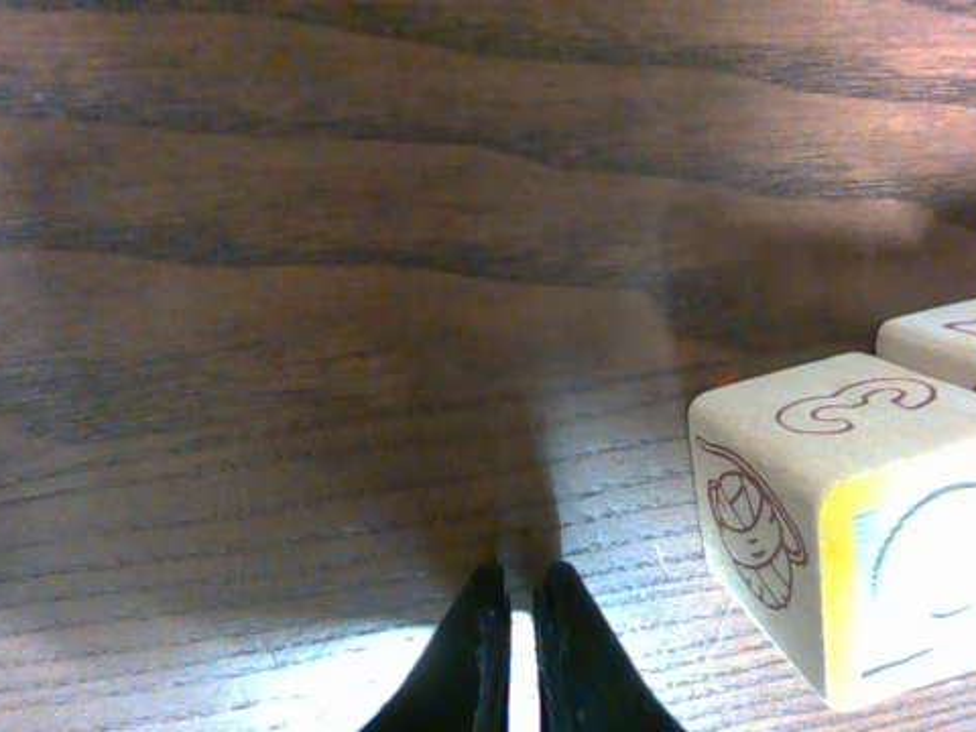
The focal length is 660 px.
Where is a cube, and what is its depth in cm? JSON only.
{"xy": [873, 558], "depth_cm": 7.0}
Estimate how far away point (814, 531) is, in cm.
7.0
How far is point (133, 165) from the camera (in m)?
0.073
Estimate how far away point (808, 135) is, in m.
0.088
